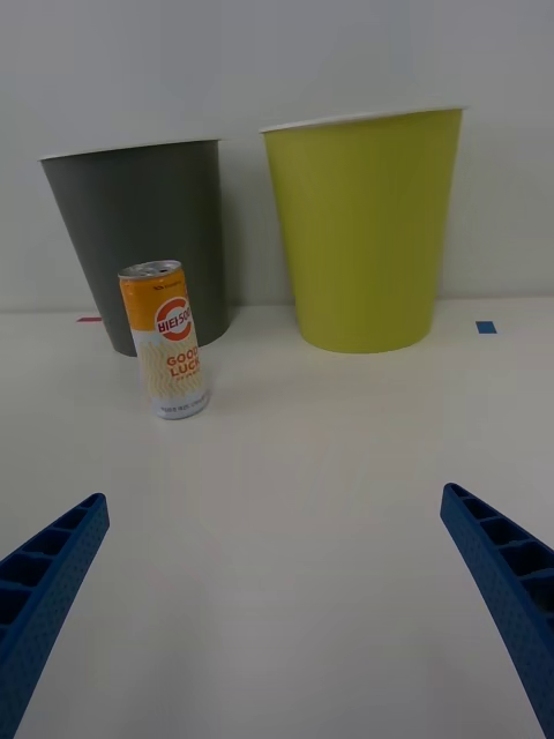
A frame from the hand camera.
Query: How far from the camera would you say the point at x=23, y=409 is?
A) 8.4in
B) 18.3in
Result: B) 18.3in
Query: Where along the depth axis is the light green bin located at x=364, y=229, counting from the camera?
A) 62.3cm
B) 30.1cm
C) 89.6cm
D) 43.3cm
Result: D) 43.3cm
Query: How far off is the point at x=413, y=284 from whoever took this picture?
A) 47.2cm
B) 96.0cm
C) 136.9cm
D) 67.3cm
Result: A) 47.2cm
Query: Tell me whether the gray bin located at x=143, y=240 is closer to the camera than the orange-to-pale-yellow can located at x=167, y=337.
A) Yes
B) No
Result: B) No
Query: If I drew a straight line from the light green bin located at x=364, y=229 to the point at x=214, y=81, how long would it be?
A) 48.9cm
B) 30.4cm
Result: B) 30.4cm
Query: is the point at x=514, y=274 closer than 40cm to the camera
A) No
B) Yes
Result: A) No
